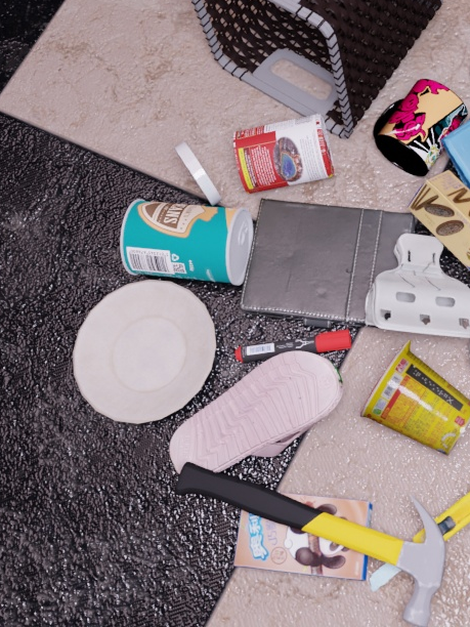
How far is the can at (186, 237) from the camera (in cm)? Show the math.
Endpoints: (120, 233), (251, 248)
Real size ≈ 17.1 cm
Size in pixels = √((251 - 120)² + (248 - 233)²) = 132 px
Focal length ≈ 940 px
Depth = focal length · real size / size in pixels = 940 · 17.1 / 132 = 121.8 cm
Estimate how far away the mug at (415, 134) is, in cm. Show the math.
Endpoints: (445, 85), (392, 163)
Real size ≈ 12.4 cm
Size in pixels = √((445 - 392)² + (163 - 85)²) = 94 px
Depth = focal length · real size / size in pixels = 940 · 12.4 / 94 = 124.0 cm
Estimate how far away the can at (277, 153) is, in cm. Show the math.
Endpoints: (236, 162), (327, 142)
Real size ≈ 12.3 cm
Size in pixels = √((327 - 236)² + (162 - 142)²) = 93 px
Depth = focal length · real size / size in pixels = 940 · 12.3 / 93 = 124.3 cm
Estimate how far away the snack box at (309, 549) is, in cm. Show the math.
Endpoints: (235, 545), (368, 558)
Real size ≈ 15.3 cm
Size in pixels = √((368 - 235)² + (558 - 545)²) = 134 px
Depth = focal length · real size / size in pixels = 940 · 15.3 / 134 = 107.3 cm
